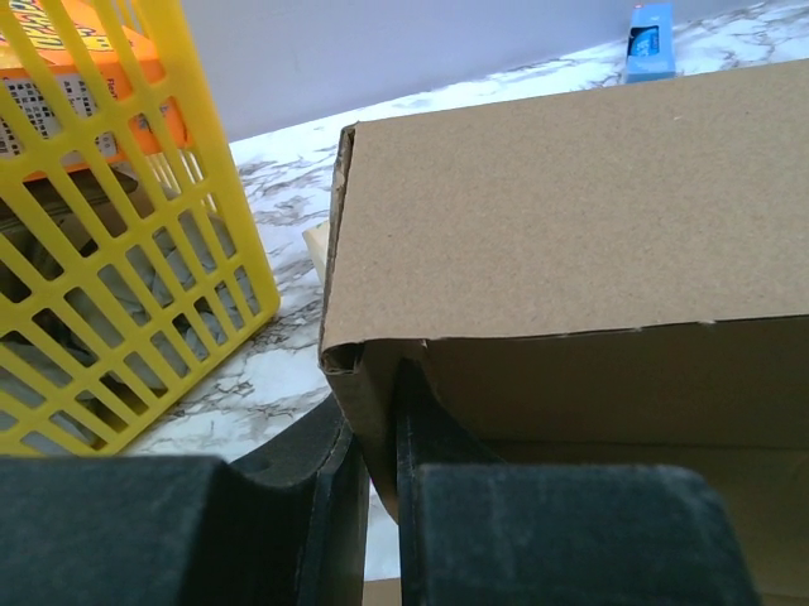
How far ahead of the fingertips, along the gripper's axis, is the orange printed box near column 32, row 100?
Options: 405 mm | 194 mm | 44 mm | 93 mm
93 mm
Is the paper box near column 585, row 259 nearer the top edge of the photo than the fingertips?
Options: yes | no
yes
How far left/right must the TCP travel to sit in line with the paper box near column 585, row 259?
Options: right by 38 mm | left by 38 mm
right by 38 mm
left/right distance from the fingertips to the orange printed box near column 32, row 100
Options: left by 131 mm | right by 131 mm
left by 131 mm
